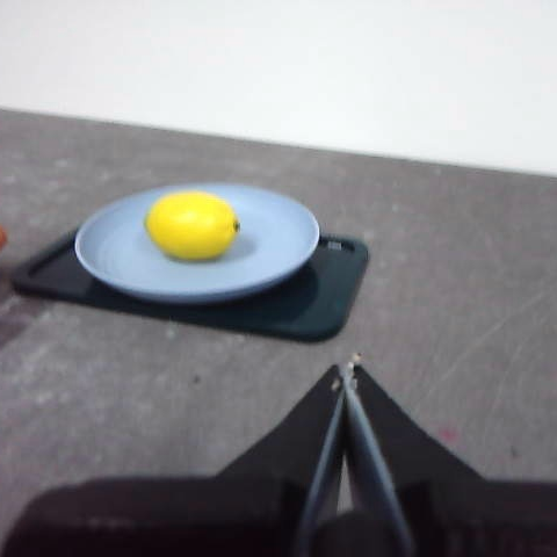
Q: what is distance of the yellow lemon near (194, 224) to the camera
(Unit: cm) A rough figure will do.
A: 41 centimeters, roughly.
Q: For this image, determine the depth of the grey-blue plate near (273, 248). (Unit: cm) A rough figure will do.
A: Looks like 47 centimeters.
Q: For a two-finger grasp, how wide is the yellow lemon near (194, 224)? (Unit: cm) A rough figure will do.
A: I'd estimate 7 centimeters.
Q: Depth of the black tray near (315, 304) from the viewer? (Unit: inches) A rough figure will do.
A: About 16 inches.
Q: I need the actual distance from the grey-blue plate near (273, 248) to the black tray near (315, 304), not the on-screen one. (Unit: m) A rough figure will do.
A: I'd say 0.09 meters.
